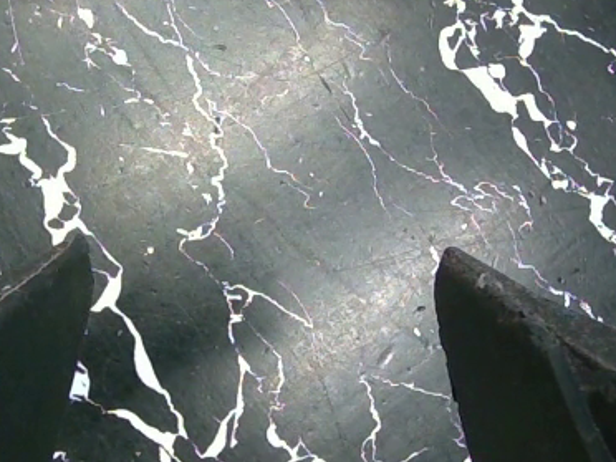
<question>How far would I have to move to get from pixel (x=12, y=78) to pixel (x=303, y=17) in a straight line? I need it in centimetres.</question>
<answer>12.6 centimetres</answer>
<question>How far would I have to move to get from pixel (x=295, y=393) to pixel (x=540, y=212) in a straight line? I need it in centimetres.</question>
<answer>13.6 centimetres</answer>
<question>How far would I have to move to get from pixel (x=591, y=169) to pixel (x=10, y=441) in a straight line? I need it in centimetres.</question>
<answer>27.7 centimetres</answer>
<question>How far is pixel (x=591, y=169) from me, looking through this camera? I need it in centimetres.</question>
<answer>30.6 centimetres</answer>
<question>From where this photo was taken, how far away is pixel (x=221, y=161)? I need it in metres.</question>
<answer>0.271 metres</answer>
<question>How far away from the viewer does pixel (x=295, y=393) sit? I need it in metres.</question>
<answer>0.275 metres</answer>
